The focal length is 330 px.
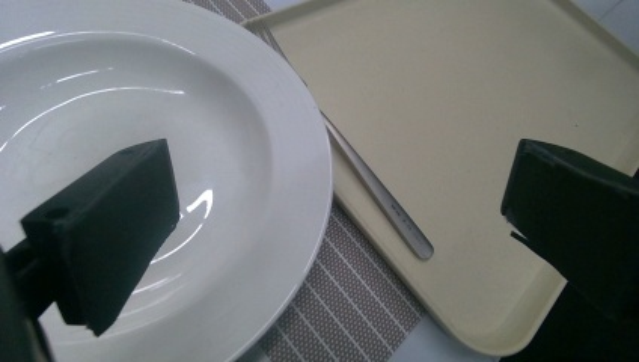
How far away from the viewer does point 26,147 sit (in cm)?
16.3

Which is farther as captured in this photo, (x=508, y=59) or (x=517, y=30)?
(x=517, y=30)

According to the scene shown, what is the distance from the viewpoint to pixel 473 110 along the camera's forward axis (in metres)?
0.255

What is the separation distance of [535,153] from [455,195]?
0.495ft

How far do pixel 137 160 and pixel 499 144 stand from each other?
25.0 cm

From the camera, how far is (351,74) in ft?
0.794

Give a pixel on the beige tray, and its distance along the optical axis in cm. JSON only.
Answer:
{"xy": [467, 97], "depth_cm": 25.9}

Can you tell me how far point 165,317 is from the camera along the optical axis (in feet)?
0.457

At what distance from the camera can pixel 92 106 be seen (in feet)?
0.592

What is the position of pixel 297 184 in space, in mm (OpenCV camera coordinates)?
(-10, 2, 168)

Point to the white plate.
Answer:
(151, 136)

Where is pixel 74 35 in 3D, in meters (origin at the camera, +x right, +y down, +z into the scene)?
(-0.131, -0.078, 0.175)

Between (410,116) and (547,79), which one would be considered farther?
(547,79)

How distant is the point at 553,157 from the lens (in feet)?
0.237

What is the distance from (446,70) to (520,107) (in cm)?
7.1

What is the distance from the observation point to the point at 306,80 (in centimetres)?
23.2

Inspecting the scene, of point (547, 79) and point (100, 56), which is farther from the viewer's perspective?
point (547, 79)

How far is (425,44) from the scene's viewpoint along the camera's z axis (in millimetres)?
274

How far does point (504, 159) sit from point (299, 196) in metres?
0.168
